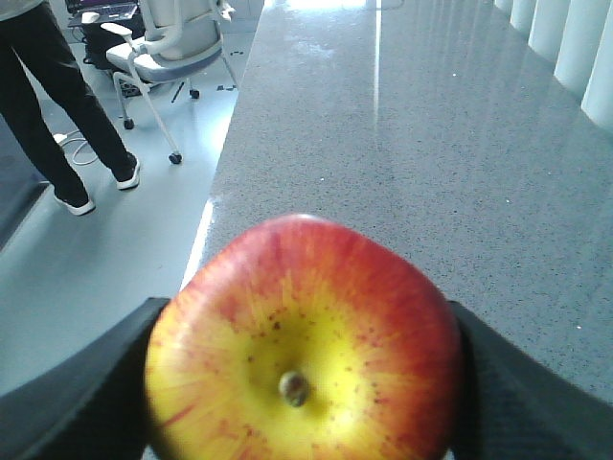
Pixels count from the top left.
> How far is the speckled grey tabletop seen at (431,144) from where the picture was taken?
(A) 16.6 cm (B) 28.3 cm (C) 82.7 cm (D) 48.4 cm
C
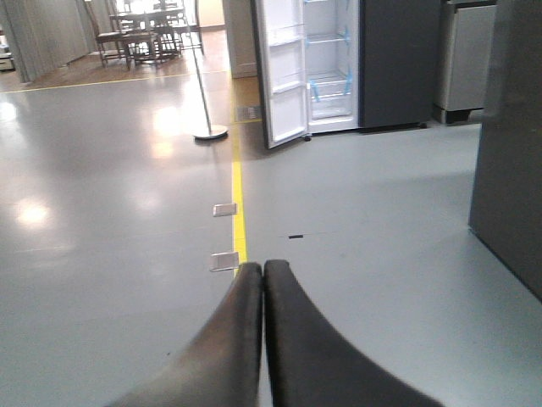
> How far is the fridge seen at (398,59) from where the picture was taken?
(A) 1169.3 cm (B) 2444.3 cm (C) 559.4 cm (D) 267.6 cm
D
